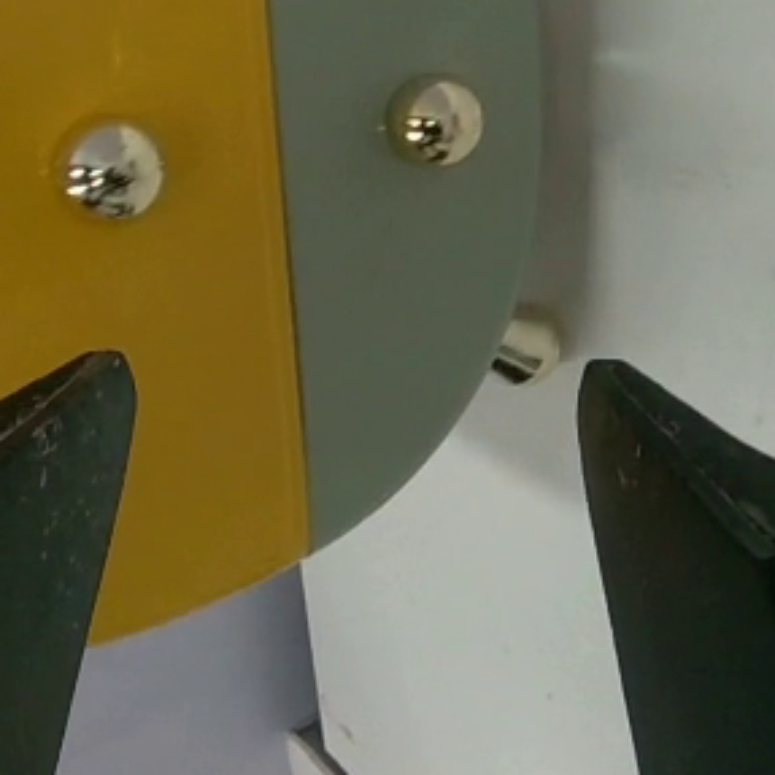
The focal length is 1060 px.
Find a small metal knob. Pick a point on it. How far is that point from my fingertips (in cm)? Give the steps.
Where the fingertips would meet: at (355, 374), depth ≈ 14.9 cm
Small metal knob: at (112, 163), depth ≈ 19.8 cm
Forward = object depth − fingertip depth = 19.8 − 14.9 = 4.9 cm
Right of the fingertips ≈ -4.7 cm
Down from the fingertips ≈ -3.4 cm
Distance = √(forward² + right² + down²) = √(4.9² + (-4.7)² + (-3.4)²) = 7.6 cm
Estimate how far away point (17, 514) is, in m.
0.105
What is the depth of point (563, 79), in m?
0.295
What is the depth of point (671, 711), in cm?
10.0
